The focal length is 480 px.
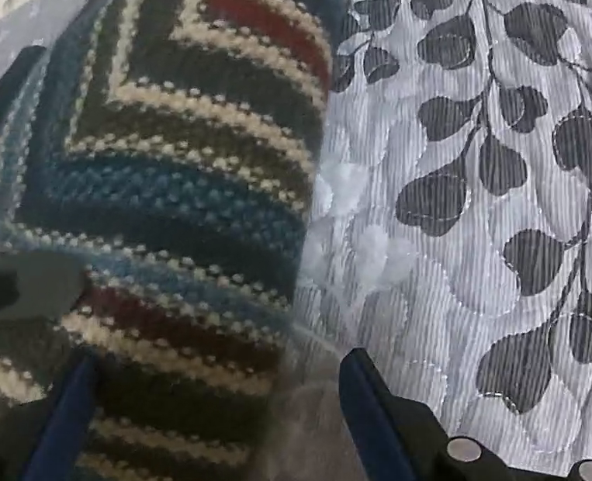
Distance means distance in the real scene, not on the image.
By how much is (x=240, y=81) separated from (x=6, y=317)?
0.092 meters

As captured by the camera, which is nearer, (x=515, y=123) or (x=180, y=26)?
(x=180, y=26)

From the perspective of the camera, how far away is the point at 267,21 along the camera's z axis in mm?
135

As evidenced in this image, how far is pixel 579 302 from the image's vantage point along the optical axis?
0.416 feet

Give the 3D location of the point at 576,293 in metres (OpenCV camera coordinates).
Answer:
(0.087, 0.016, 0.128)

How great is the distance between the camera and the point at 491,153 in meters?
0.155

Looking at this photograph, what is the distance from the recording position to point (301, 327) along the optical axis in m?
0.171

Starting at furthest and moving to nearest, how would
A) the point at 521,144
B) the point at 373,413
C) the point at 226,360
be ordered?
the point at 521,144 → the point at 226,360 → the point at 373,413

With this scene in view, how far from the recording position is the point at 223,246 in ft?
0.404

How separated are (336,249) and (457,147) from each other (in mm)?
58

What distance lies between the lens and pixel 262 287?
0.129 meters

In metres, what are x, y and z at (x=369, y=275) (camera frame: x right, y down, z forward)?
(0.026, 0.012, 0.166)

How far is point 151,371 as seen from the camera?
4.56 inches

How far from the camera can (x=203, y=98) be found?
0.412 ft

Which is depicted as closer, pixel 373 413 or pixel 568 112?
pixel 373 413

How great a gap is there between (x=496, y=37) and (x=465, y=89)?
0.026 meters

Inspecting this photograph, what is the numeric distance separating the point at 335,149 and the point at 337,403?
9.8 centimetres

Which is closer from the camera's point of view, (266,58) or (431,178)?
(266,58)

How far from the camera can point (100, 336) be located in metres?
0.112

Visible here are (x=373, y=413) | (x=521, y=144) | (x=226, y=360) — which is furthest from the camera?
(x=521, y=144)

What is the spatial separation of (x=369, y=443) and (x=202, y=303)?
2.17 inches

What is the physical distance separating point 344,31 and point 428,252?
0.111 meters

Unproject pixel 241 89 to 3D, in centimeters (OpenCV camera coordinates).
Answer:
(-1.5, -4.3, 13.0)
